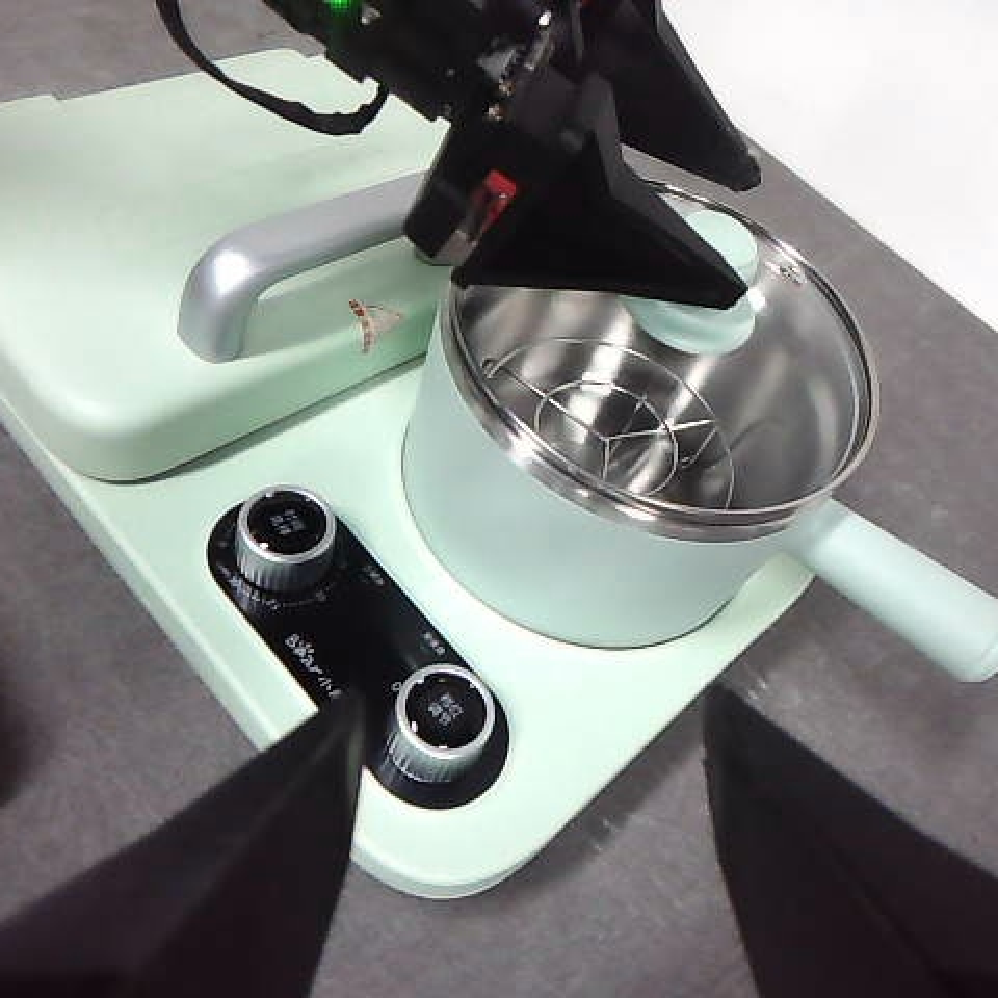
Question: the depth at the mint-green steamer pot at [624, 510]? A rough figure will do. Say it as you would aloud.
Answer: two hundred eighty-five millimetres

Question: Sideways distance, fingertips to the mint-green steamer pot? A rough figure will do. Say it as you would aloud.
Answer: twenty-eight millimetres to the right

